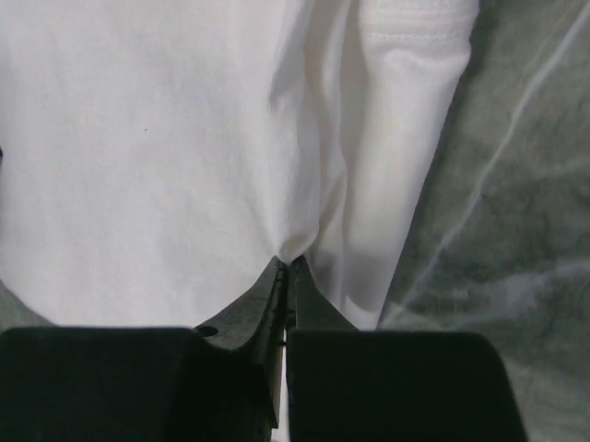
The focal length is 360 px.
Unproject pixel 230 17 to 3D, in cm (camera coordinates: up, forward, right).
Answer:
(7.4, 13.1, -2.6)

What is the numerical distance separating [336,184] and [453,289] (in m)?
0.056

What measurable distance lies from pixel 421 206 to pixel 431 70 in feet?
0.143

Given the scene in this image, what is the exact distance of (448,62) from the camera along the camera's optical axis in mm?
99

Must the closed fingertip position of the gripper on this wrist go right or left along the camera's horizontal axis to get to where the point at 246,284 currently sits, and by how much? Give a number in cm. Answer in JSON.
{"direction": "left", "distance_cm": 2.2}

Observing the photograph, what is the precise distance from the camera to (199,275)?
189 millimetres

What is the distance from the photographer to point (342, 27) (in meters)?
0.111

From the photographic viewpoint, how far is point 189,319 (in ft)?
0.666

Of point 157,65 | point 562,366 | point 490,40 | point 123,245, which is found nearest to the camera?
point 490,40

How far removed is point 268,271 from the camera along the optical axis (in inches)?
4.81

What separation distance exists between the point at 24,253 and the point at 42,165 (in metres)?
0.089

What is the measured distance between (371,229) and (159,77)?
114 millimetres

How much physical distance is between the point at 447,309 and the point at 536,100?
0.246ft

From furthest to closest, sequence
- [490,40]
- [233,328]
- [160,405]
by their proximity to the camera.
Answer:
[490,40]
[233,328]
[160,405]

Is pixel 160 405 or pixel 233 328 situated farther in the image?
pixel 233 328

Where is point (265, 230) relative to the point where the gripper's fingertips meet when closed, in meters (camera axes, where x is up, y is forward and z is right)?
(0.013, 0.008, -0.011)

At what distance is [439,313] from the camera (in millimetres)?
134

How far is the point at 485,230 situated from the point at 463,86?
0.148ft

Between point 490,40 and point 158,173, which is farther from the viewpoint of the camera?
point 158,173

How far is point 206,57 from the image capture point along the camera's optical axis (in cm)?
14.3

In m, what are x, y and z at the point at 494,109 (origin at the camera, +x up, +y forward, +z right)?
(0.031, 0.101, 0.054)

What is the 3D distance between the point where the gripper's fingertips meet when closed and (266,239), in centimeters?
1.7

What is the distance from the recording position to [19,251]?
278 millimetres

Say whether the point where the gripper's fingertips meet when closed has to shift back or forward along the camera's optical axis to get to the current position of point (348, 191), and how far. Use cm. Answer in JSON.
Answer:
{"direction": "back", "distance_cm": 1.9}

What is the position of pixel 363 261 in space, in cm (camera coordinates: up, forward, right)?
(-1.6, 13.5, 2.3)

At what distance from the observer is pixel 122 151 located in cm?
18.9

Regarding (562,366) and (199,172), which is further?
(199,172)
